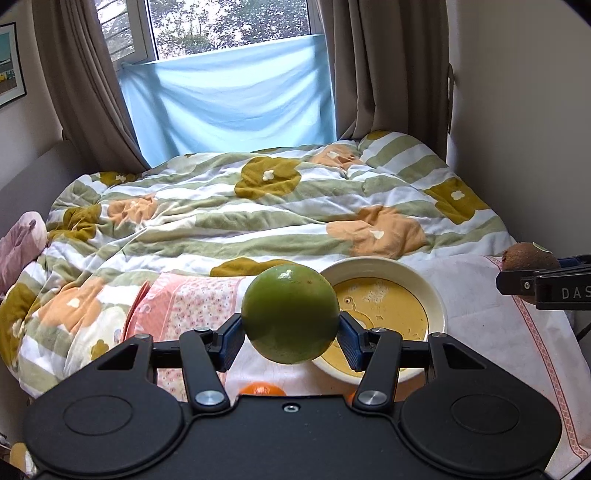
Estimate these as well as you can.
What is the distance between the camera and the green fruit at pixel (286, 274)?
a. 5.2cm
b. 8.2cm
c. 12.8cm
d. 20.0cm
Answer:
c.
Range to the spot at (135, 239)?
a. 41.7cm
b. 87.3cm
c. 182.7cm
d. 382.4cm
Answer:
b.
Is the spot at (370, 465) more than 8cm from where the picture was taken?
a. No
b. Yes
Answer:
a.
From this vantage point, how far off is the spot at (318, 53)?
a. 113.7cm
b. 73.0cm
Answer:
a.
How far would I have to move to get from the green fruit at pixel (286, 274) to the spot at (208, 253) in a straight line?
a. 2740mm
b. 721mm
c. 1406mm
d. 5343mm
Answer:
b.
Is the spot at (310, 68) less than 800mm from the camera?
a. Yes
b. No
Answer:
b.
